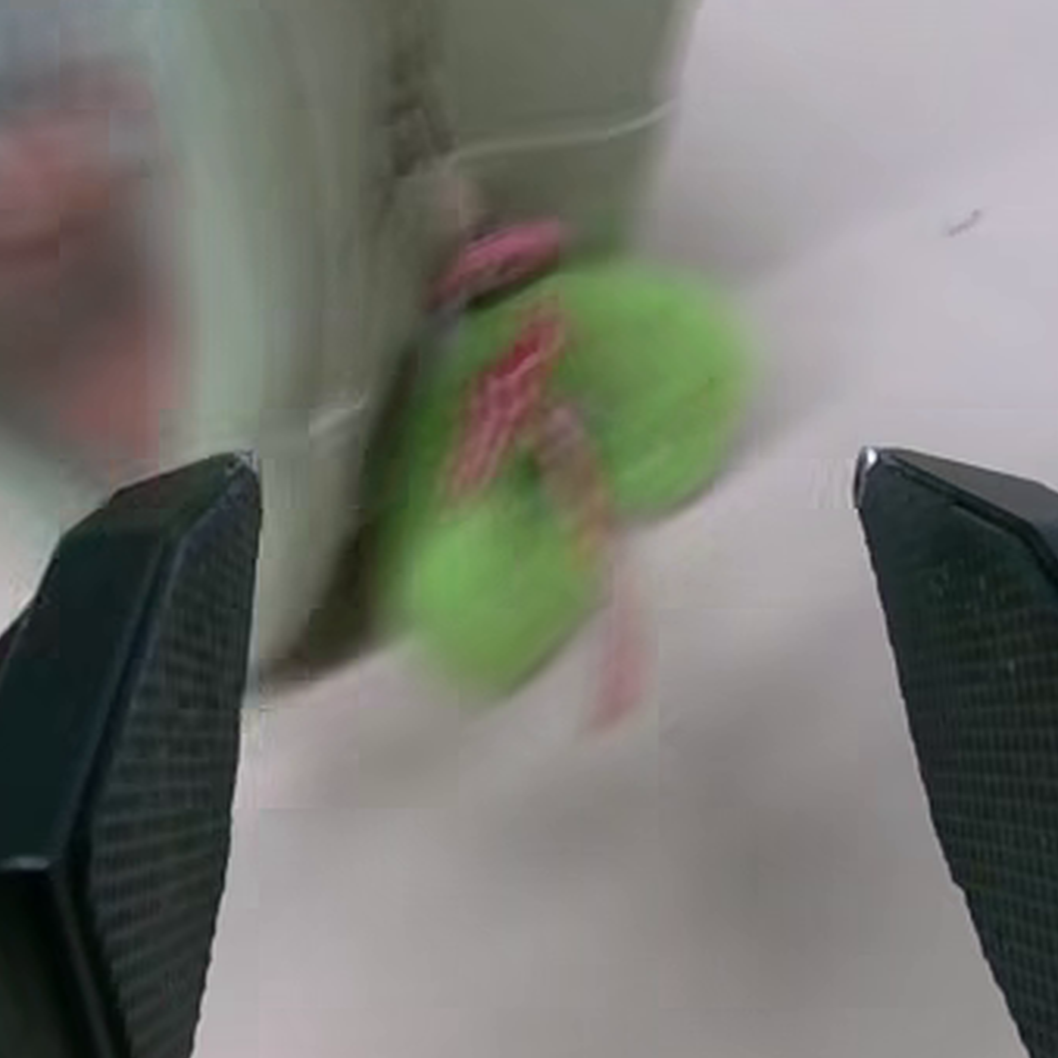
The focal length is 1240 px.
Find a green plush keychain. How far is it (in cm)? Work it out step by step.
Location: (572, 413)
Opposite edges: (471, 685), (627, 260)
Span in pixels = sqrt((627 - 471)^2 + (685 - 260)^2) = 453 px
Physical span: about 7.8 cm
Distance = focal length * physical span / span in pixels = 1240 * 7.8 / 453 = 21.4 cm
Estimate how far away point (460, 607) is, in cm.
18.9
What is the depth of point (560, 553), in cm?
19.7
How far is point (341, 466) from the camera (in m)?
0.161
